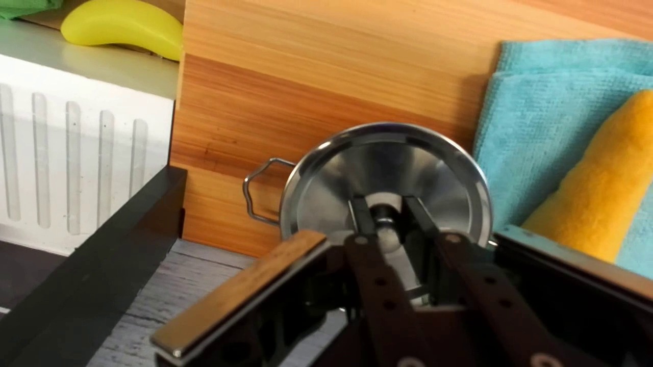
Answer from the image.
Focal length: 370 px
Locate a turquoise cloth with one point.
(x=541, y=112)
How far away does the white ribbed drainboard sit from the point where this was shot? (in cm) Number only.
21.4
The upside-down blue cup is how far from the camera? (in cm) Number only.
Not in this picture.
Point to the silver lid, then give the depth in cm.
(x=382, y=167), 17.0 centimetres
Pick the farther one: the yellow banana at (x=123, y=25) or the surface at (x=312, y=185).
yellow banana at (x=123, y=25)
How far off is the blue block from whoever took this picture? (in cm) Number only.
Not found.
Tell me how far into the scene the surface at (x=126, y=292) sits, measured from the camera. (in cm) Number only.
17.2
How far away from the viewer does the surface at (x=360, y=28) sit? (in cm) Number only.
18.0
